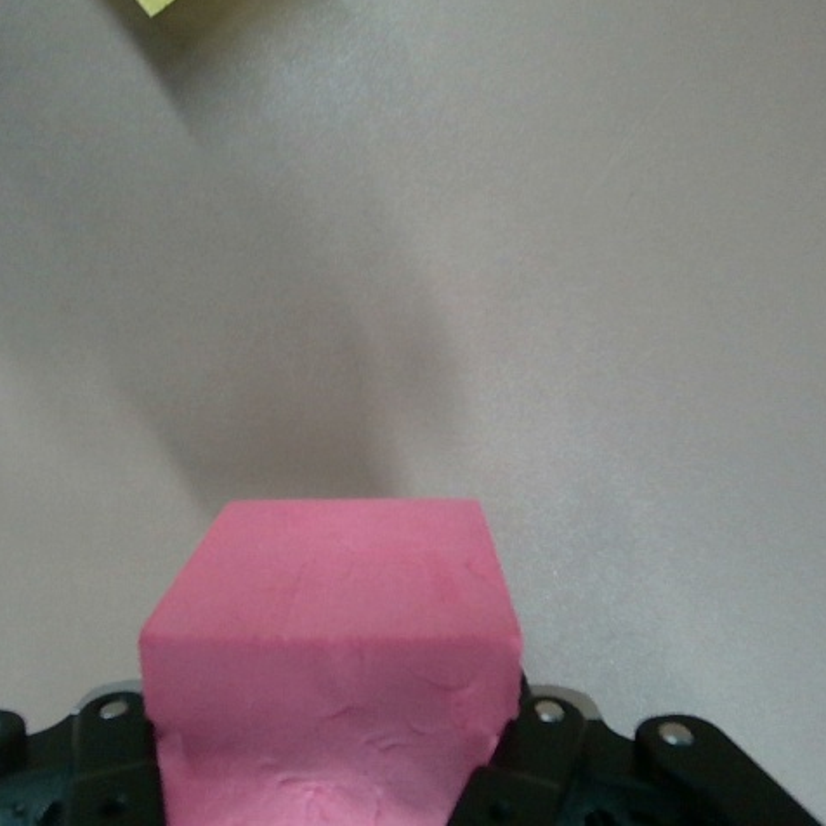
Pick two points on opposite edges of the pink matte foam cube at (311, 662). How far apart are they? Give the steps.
Actual size ≈ 6.0 cm
Opposite edges: (143, 662), (519, 662)
Size in the image = 519 - 143 = 376 px
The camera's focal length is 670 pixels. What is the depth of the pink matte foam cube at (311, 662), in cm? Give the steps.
Distance = focal length * actual size / size in the image = 670 * 6.0 / 376 = 10.7 cm
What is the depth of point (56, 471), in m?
0.230
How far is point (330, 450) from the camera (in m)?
0.227
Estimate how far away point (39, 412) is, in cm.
22.6
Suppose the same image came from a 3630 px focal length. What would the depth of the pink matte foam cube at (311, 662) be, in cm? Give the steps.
Distance = focal length * actual size / size in the image = 3630 * 6.0 / 376 = 57.9 cm
